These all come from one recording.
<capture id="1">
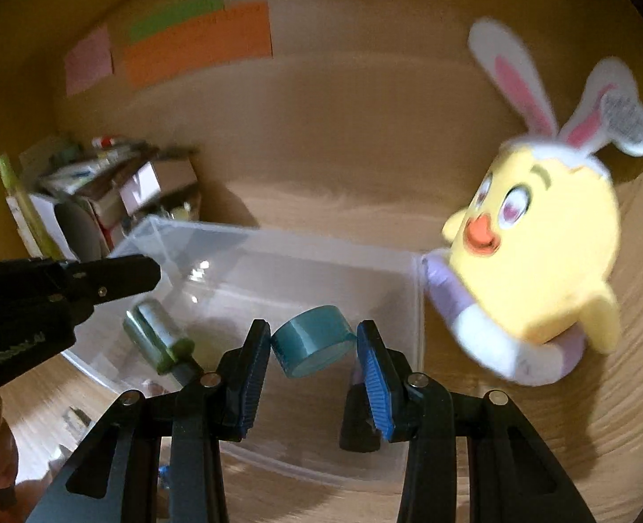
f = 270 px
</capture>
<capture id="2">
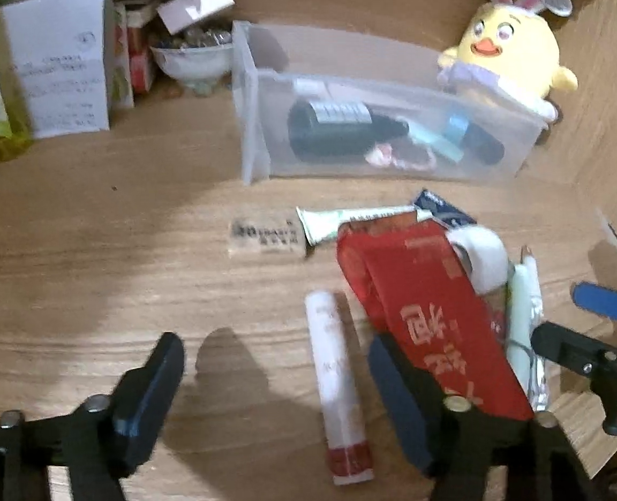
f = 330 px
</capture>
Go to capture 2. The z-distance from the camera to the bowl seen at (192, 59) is 26 cm.
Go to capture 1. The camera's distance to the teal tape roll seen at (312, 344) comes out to 11 cm.
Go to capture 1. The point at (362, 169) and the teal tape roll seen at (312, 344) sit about 21 cm from each other.
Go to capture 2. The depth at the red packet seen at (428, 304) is 14 cm.
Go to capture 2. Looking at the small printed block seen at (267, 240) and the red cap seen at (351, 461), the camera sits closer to the red cap.
